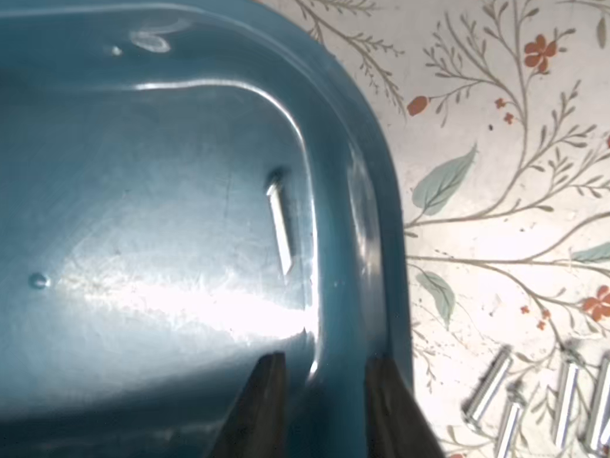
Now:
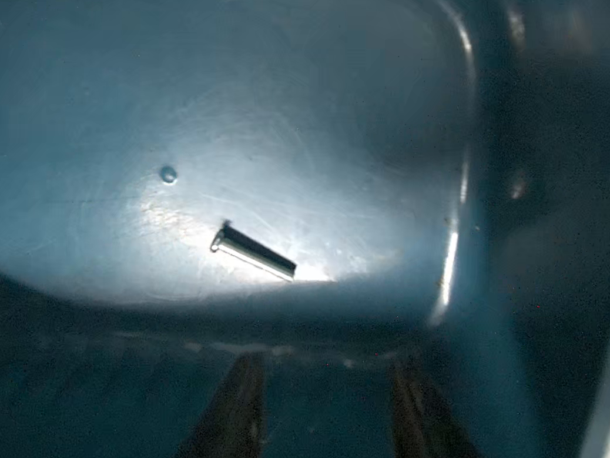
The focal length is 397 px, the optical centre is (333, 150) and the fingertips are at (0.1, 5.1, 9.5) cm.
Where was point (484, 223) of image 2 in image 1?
[341, 281]
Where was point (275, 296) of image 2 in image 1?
[162, 380]
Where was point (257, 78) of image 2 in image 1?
[113, 178]
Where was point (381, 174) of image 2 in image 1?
[244, 248]
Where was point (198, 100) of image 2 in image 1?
[58, 207]
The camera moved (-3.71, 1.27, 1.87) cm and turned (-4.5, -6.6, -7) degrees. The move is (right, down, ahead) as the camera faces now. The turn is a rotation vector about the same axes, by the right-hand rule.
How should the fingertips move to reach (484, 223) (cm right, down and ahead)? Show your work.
In image 1: (341, 281)
Lens distortion: small
Corrected for the turn = (341, 281) rotated by (4.5, 6.6, 7) degrees = (372, 251)
Disparity in x = 372 - 484 = -112 px
Pixels from centre = 372 - 333 = 39 px
Depth = (focal length * move right - pixels from centre * move ahead) / disparity = (397 * (-3.71) - 39 * 1.87) / (-112) = (-1472.87 - 72.93) / (-112) = -1545.8 / (-112) = 13.8 cm
Right of the camera = (x - centre x) * depth / focal length = (484 - 333) * 13.8 / 397 = 5.2 cm
Down from the camera = (y - centre y) * depth / focal length = (223 - 150) * 13.8 / 397 = 2.5 cm
Offset = (right, down, depth) - fingertips = (5.2, 2.5, 13.8) - (0.1, 5.1, 9.5) = (5.1, -2.6, 4.3) cm
Would closing now pinch that exact spot? no
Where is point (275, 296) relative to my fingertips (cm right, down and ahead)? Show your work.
In image 1: (162, 380)
Lens distortion: small
Corrected for the turn = (162, 380) rotated by (4.5, 6.6, 7) degrees = (197, 314)
Disparity in x = 197 - 275 = -78 px
Pixels from centre = 197 - 333 = -136 px
Depth = (focal length * move right - pixels from centre * move ahead) / disparity = (397 * (-3.71) - (-136) * 1.87) / (-78) = (-1472.87 - (-254.32)) / (-78) = -1218.55 / (-78) = 15.6 cm
Right of the camera: about -2.3 cm
Down from the camera: about 5.3 cm
Offset = (right, down, depth) - fingertips = (-2.3, 5.3, 15.6) - (0.1, 5.1, 9.5) = (-2.4, 0.2, 6.1) cm
Would closing now pinch that exact spot? no
